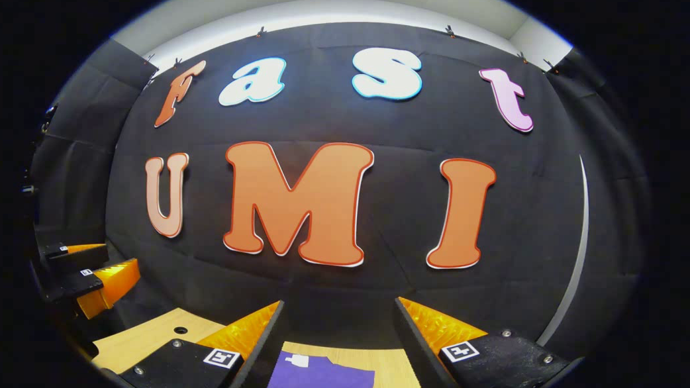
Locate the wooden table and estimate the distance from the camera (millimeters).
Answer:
[384,367], 415 millimeters

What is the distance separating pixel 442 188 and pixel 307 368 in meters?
0.640

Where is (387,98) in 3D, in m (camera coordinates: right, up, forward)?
(0.103, 0.259, 0.452)

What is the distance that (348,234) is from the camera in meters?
0.444

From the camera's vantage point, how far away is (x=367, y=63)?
464 millimetres

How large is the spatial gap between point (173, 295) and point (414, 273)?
32.92 inches

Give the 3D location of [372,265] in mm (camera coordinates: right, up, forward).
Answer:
(64, -180, 453)

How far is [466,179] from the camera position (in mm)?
436

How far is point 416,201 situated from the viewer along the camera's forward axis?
1.449 feet

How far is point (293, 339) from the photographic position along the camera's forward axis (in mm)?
510

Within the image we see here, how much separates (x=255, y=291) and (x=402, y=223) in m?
0.428

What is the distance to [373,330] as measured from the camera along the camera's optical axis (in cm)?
48.2

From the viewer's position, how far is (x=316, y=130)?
451 mm

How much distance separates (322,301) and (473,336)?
0.481 meters

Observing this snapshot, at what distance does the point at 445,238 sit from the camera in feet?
1.452
